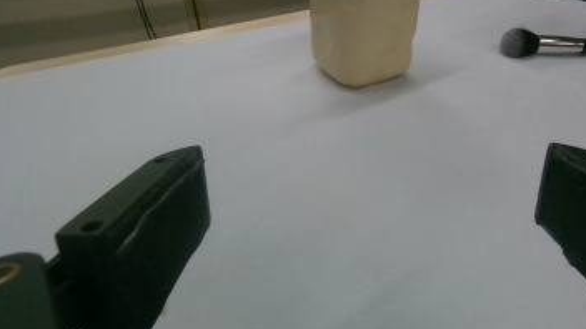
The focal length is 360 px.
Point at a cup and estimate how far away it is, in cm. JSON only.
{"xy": [365, 12], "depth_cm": 29.0}
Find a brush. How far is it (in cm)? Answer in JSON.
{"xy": [576, 44], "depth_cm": 39.6}
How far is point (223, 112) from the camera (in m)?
0.30
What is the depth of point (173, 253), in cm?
7.7
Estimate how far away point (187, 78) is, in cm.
35.2
